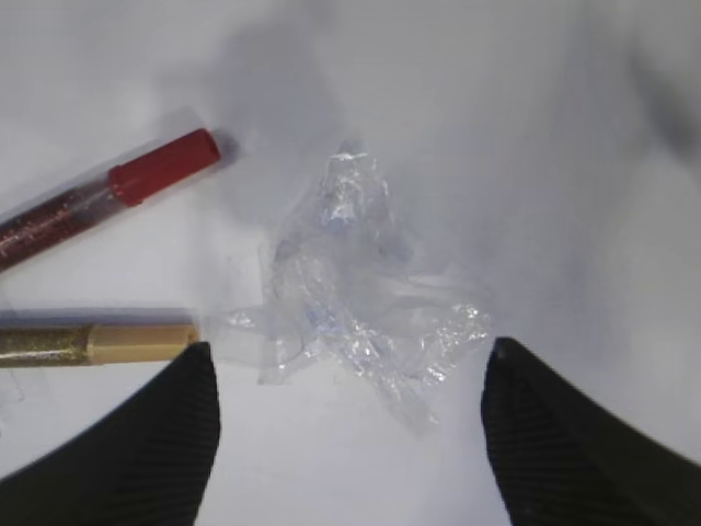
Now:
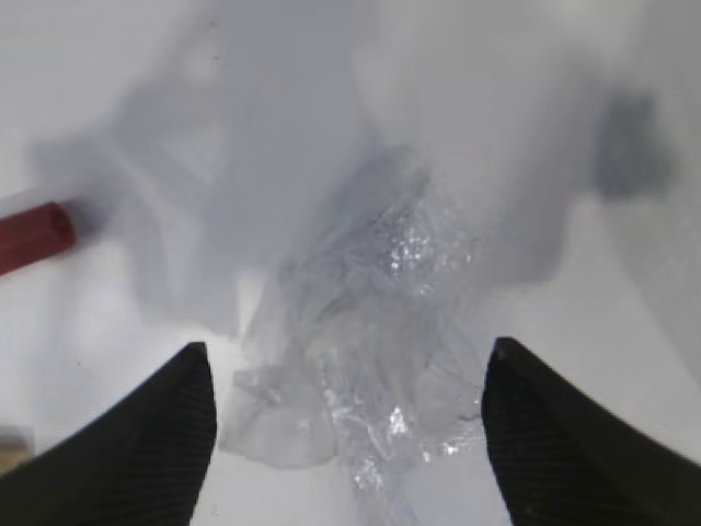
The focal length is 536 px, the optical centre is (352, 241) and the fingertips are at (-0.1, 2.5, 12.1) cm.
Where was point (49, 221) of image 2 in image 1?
[203, 140]
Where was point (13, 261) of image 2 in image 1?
[177, 173]
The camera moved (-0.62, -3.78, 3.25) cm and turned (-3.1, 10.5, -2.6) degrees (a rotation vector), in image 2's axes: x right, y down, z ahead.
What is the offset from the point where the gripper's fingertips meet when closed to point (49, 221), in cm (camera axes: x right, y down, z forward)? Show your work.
In image 1: (203, 140)
Lens distortion: small
Without the rotation = (203, 140) rotated by (3.1, -10.5, 2.6) degrees = (93, 91)
Shift in y = 91 - 221 = -130 px
Pixels from centre = 91 - 241 = -150 px
Depth = (focal length * move down - pixels from centre * move ahead) / shift = (536 * (-3.78) - (-150) * 3.25) / (-130) = (-2026.08 - (-487.5)) / (-130) = -1538.58 / (-130) = 11.8 cm
Right of the camera = (x - centre x) * depth / focal length = (49 - 352) * 11.8 / 536 = -6.7 cm
Down from the camera = (y - centre y) * depth / focal length = (221 - 241) * 11.8 / 536 = -0.4 cm
From the fingertips = (right, down, depth) - fingertips = (-6.7, -0.4, 11.8) - (-0.1, 2.5, 12.1) = (-6.6, -2.9, -0.3) cm
Would the fingertips close on that exact spot? no
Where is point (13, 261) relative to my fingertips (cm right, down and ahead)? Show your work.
In image 1: (177, 173)
Lens distortion: small
Without the rotation = (177, 173) rotated by (3.1, -10.5, 2.6) degrees = (62, 125)
Shift in y = 125 - 261 = -136 px
Pixels from centre = 125 - 241 = -116 px
Depth = (focal length * move down - pixels from centre * move ahead) / shift = (536 * (-3.78) - (-116) * 3.25) / (-136) = (-2026.08 - (-377)) / (-136) = -1649.08 / (-136) = 12.1 cm
Right of the camera = (x - centre x) * depth / focal length = (13 - 352) * 12.1 / 536 = -7.7 cm
Down from the camera = (y - centre y) * depth / focal length = (261 - 241) * 12.1 / 536 = 0.5 cm
From the fingertips = (right, down, depth) - fingertips = (-7.7, 0.5, 12.1) - (-0.1, 2.5, 12.1) = (-7.6, -2.0, 0.0) cm
Would the fingertips close on that exact spot? no
